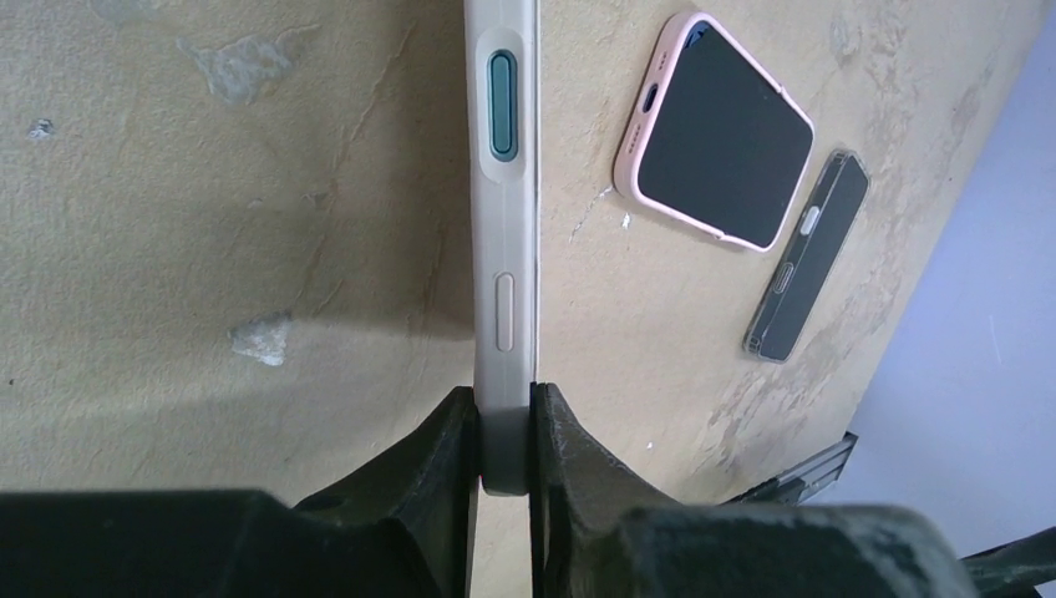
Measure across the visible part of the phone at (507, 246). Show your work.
Actual span ≈ 1.3 cm
Edge pixels: (473, 248), (538, 246)
Span in the image = sqrt((538 - 473)^2 + (248 - 246)^2) = 65 px
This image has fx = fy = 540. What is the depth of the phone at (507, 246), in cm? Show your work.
Distance = focal length * actual span / span in the image = 540 * 1.3 / 65 = 10.8 cm
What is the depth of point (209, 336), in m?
0.14
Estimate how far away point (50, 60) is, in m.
0.10
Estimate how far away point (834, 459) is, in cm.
72.5
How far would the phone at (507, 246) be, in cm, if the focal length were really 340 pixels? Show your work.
Distance = focal length * actual span / span in the image = 340 * 1.3 / 65 = 6.8 cm
